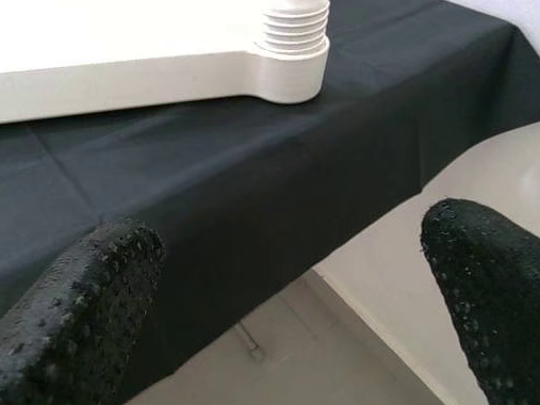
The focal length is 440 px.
Estimate the distance that separates the surface at column 15, row 109 and the surface at column 235, row 102.
A. 30.8 cm
B. 15.6 cm
C. 60.9 cm
D. 7.9 cm
B
What depth does the camera see the surface at column 15, row 109 at?
A. 51.7 cm
B. 17.0 cm
C. 29.6 cm
D. 90.2 cm
C
Relative to the surface at column 441, row 239, how far back does the surface at column 484, row 41 sit?
A. 33.1 cm
B. 19.4 cm
A
If you stretched a string from the surface at column 441, row 239 straight to the surface at column 503, row 159, how long would it be?
A. 100.2 cm
B. 25.5 cm
C. 50.6 cm
D. 12.9 cm
C
Which is at a greater distance from the camera, the surface at column 242, row 51 or the surface at column 418, row 77?
A. the surface at column 418, row 77
B. the surface at column 242, row 51
A
how far away is the surface at column 503, row 159 from the camera in this shot
A. 35.1 cm
B. 52.9 cm
C. 79.7 cm
B
distance from camera to the surface at column 235, row 102?
A. 23.0 cm
B. 47.8 cm
C. 33.2 cm
C
